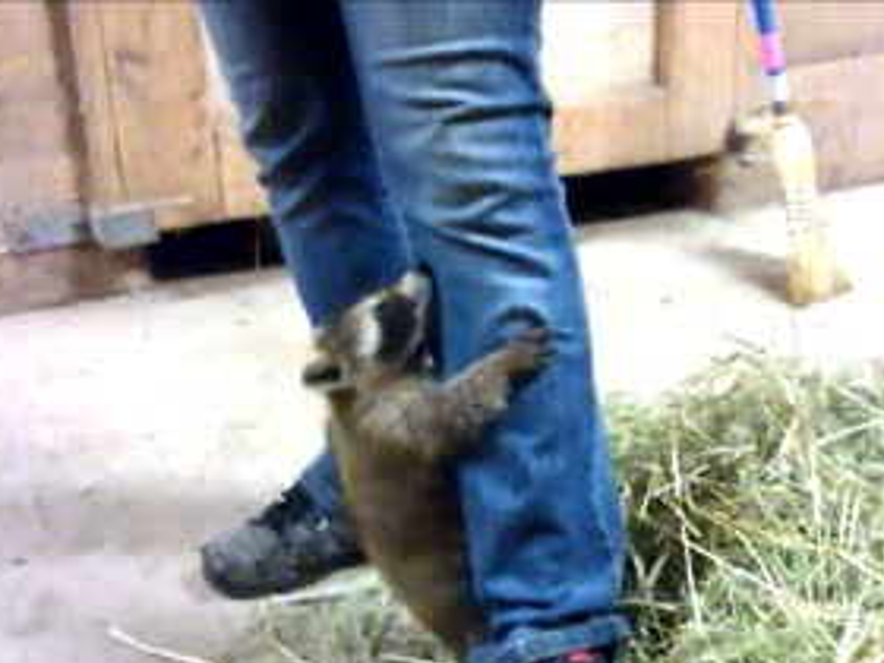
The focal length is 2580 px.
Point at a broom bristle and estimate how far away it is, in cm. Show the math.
Pixel: (803, 219)
Endpoints: (787, 115), (819, 301)
Apparent size = √((819 − 787)² + (301 − 115)²) = 189 px
True size ≈ 32.4 cm
Depth = focal length × true size ÷ apparent size = 2580 × 32.4 ÷ 189 = 442.3 cm
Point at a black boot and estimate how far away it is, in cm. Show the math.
Pixel: (279, 550)
Endpoints: (203, 573), (352, 528)
Apparent size = √((352 − 203)² + (573 − 528)²) = 156 px
True size ≈ 20.6 cm
Depth = focal length × true size ÷ apparent size = 2580 × 20.6 ÷ 156 = 340.7 cm
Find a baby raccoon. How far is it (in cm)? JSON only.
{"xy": [412, 456], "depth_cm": 294.3}
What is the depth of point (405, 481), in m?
2.963
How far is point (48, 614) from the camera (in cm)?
341.9
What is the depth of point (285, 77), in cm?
306.9
